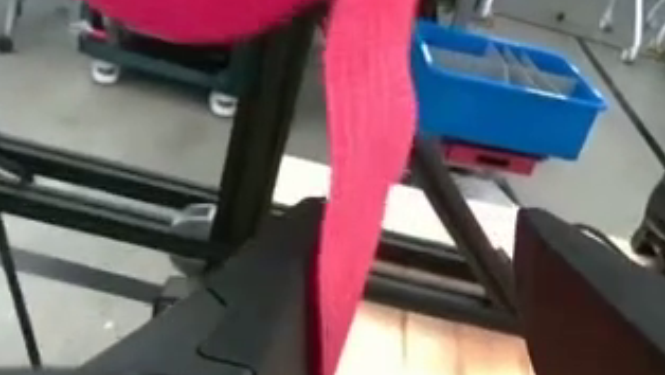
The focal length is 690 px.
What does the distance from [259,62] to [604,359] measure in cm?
39.6

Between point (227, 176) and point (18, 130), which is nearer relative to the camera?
point (227, 176)

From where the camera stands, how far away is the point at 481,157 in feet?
6.693

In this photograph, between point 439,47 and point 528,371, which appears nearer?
point 528,371

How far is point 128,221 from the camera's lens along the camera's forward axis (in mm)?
532

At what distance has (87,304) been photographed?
64.05 inches

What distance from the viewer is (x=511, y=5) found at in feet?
14.758

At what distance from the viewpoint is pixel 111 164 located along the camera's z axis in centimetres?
58.3

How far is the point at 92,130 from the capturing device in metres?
2.151

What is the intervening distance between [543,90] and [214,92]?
1.149 metres

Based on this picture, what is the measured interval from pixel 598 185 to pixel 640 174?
33.6 centimetres

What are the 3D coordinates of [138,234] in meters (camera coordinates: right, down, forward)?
(-0.147, 0.034, 0.534)

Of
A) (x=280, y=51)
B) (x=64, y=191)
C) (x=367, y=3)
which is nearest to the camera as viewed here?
(x=367, y=3)

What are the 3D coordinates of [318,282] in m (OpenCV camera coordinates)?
(-0.002, 0.012, 0.089)

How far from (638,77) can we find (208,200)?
13.384 ft

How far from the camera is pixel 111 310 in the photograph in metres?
1.630

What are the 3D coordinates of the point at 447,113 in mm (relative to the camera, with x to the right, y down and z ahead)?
(327, -212, 1913)

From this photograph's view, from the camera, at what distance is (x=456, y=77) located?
1847mm

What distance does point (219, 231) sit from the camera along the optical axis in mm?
524

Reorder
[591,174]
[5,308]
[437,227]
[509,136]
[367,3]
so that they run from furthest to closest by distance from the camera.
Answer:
[591,174] → [509,136] → [5,308] → [437,227] → [367,3]

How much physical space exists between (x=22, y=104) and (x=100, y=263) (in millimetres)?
737

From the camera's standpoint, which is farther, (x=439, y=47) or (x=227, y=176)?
(x=439, y=47)

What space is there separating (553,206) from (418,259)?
2.063 metres
